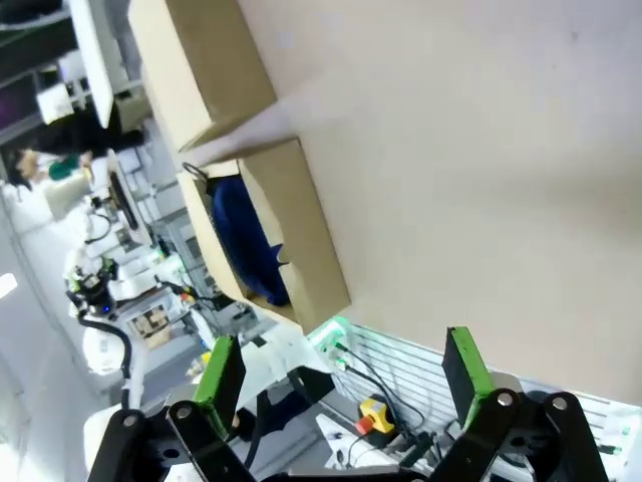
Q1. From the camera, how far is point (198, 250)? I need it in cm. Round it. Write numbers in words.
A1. Two hundred thirty-nine centimetres.

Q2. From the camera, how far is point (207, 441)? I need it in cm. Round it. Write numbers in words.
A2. Eight centimetres.

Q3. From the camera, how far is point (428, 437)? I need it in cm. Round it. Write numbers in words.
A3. Fifty-nine centimetres.

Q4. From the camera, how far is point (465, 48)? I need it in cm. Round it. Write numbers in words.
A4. Twenty-two centimetres.

